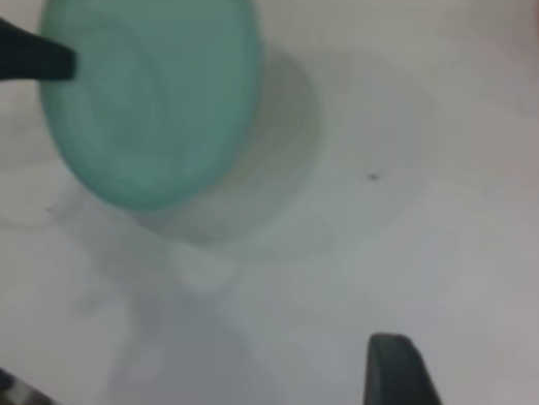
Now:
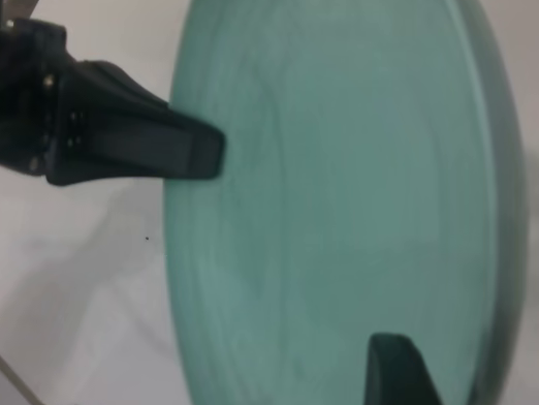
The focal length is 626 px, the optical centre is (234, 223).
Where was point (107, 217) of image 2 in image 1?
[0, 193]
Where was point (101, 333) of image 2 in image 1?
[3, 298]
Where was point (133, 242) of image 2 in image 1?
[32, 215]
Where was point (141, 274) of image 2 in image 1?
[44, 242]
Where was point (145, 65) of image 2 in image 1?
hidden
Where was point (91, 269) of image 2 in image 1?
out of view
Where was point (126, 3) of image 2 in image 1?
out of view
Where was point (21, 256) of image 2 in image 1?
out of view
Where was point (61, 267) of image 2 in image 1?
out of view
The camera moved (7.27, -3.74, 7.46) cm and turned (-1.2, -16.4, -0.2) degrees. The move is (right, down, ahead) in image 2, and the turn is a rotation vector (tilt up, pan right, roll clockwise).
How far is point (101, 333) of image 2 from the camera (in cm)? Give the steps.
In image 1: (3, 298)
Lens distortion: small
Corrected for the turn = (3, 298) rotated by (1.2, 16.4, 0.2) degrees = (192, 280)
Shift in x = 192 − 101 = 91 px
Pixels from centre = 192 − 234 = -42 px
Depth = (focal length × move right − pixels from centre × move ahead) / shift = (626 × 7.27 − (-42) × 7.46) / 91 = (4551.02 − (-313.32)) / 91 = 4864.34 / 91 = 53.5 cm
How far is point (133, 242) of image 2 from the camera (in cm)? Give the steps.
In image 1: (32, 215)
Lens distortion: small
Corrected for the turn = (32, 215) rotated by (1.2, 16.4, 0.2) degrees = (218, 202)
Shift in x = 218 − 133 = 85 px
Pixels from centre = 218 − 234 = -16 px
Depth = (focal length × move right − pixels from centre × move ahead) / shift = (626 × 7.27 − (-16) × 7.46) / 85 = (4551.02 − (-119.36)) / 85 = 4670.38 / 85 = 54.9 cm
